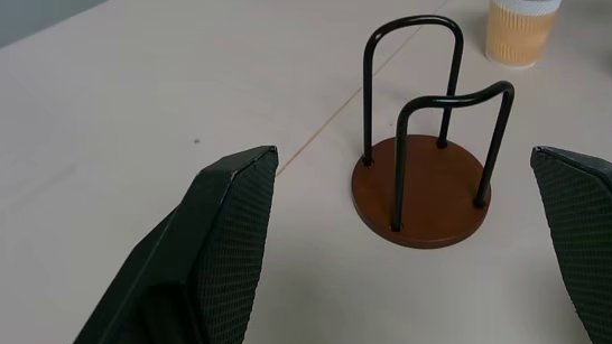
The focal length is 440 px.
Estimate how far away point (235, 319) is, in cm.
7.4
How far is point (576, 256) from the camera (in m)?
0.083
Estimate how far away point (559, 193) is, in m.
0.091
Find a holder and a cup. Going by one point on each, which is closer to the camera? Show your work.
Holder: at (381, 188), depth ≈ 31.5 cm
Cup: at (512, 35), depth ≈ 41.4 cm
Compare the depths: 31.5 < 41.4
Answer: holder
